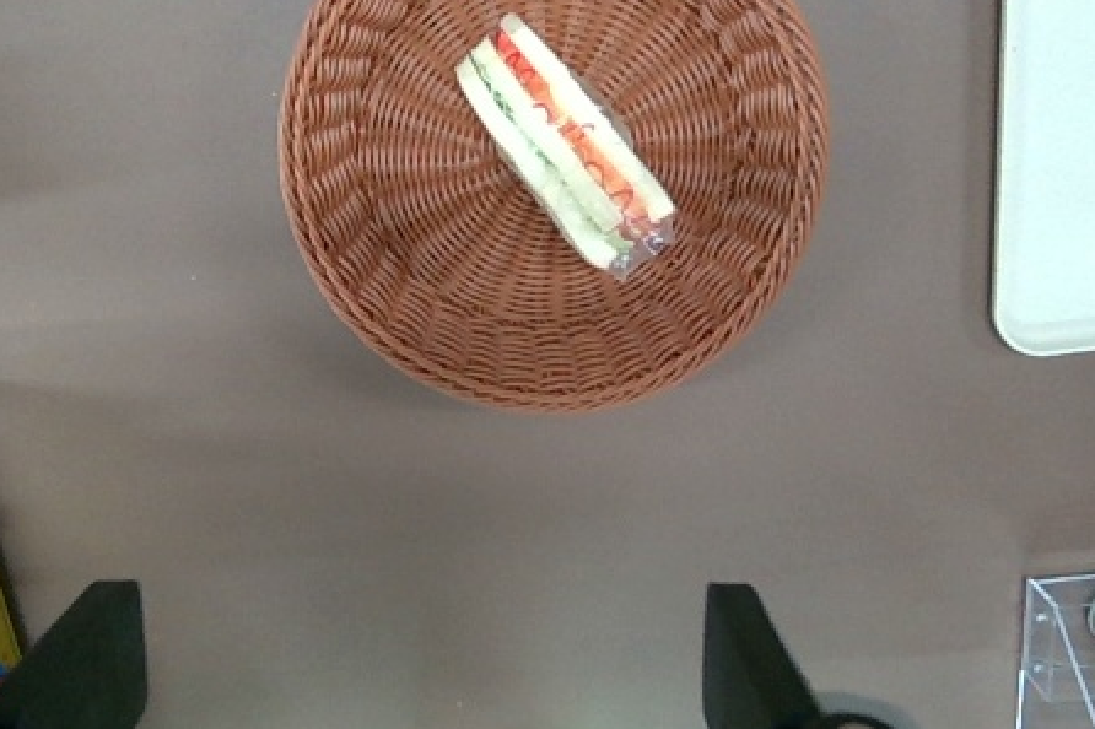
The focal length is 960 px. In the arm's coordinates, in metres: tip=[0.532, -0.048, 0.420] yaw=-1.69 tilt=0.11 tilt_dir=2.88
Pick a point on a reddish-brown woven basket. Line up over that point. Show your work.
Reddish-brown woven basket: pixel (433, 254)
Where the gripper would land: (488, 193)
Offset right in the picture ≈ -0.033 m
Offset up in the picture ≈ -0.036 m
Picture right, in the arm's axes = (cos(yaw), sin(yaw)) = (cos(-1.69), sin(-1.69)) = (-0.119, -0.993)
Picture up, in the arm's axes = (-sin(yaw), cos(yaw)) = (0.993, -0.119)
Move = offset right · picture right + offset up · picture up = -0.033 · (-0.119, -0.993) + (-0.036) · (0.993, -0.119) = (-0.032, 0.037) m
Goal = tip + move = (0.532, -0.048) + (-0.032, 0.037) = (0.500, -0.011) m
Distance to move = √((-0.032)² + 0.037²) = 0.049 m
Lined up already (within 0.02 m)? 0.049 ≥ 0.02, so no
